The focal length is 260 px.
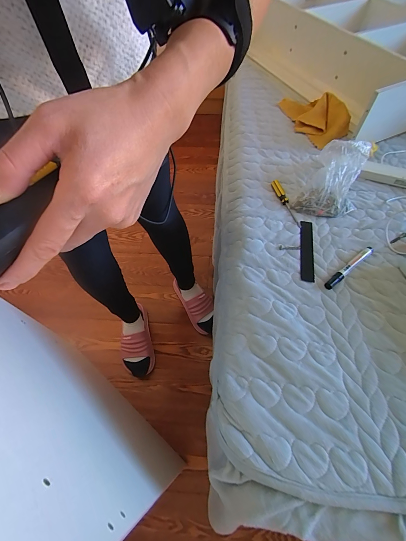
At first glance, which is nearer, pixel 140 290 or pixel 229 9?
pixel 229 9

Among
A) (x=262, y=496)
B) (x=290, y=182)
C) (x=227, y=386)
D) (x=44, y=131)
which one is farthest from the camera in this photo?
(x=290, y=182)

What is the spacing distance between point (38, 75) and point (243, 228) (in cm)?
37.8

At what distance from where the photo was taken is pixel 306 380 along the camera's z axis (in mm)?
354

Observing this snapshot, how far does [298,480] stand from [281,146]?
2.320 feet

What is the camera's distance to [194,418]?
0.75 metres

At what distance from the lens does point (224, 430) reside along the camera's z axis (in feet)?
1.09

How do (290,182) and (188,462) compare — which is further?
(188,462)

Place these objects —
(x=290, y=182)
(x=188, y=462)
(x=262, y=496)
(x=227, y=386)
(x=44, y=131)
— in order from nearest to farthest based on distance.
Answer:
(x=44, y=131), (x=262, y=496), (x=227, y=386), (x=290, y=182), (x=188, y=462)

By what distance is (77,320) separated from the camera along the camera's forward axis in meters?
0.91

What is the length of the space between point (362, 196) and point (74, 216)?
2.113 feet

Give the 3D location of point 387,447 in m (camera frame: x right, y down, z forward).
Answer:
(0.222, 0.214, 0.313)

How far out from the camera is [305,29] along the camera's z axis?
2.820 feet

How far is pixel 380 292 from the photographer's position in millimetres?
445

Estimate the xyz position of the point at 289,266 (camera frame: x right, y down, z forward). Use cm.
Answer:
(15.8, -0.8, 47.5)

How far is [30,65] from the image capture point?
11.68 inches

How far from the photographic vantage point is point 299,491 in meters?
0.29

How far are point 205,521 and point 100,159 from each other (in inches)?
32.15

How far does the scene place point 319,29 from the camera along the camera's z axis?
0.84m

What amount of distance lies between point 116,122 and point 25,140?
0.162 ft

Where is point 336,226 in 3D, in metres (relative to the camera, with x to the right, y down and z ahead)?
(0.278, -0.091, 0.538)

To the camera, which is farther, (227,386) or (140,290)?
(140,290)
